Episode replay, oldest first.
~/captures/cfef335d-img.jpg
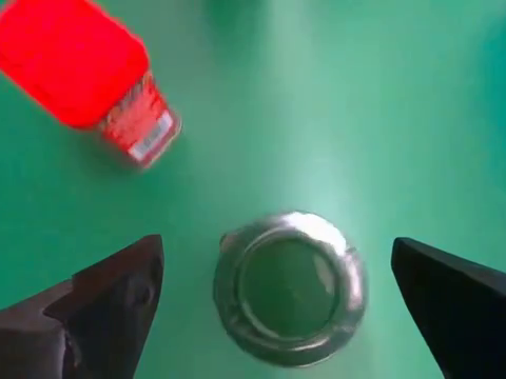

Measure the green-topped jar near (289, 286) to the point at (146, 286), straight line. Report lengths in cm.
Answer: I'd say 4.0 centimeters.
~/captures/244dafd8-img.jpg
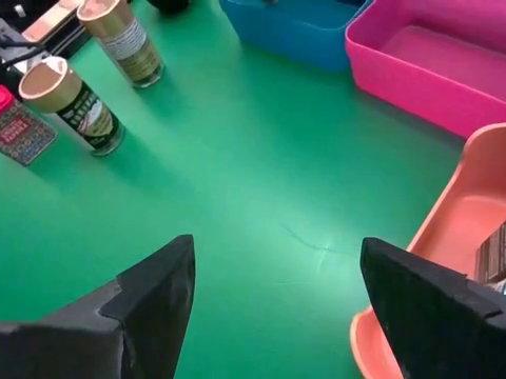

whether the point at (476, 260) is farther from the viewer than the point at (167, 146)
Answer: no
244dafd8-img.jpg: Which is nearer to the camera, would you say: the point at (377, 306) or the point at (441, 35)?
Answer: Pretty sure it's the point at (377, 306).
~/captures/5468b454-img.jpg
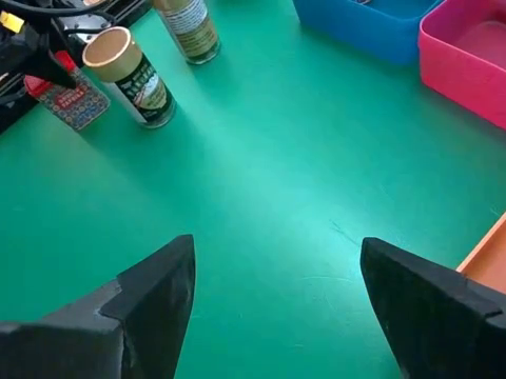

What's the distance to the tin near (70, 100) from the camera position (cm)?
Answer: It's 45.4 centimeters away.
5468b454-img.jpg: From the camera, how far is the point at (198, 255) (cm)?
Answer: Close to 35.0 centimeters.
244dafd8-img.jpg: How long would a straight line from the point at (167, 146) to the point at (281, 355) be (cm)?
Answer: Just about 27.1 centimeters.
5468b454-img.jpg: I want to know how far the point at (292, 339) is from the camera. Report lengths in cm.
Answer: 29.0 centimeters or so.
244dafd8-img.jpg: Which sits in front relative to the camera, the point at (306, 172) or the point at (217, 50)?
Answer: The point at (306, 172), by the look of it.
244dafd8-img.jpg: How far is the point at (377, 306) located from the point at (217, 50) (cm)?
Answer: Roughly 46.0 centimeters in a straight line.
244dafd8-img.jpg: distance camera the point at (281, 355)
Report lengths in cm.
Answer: It's 28.2 centimeters away.
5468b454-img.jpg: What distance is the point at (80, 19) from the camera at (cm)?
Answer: About 53.9 centimeters.
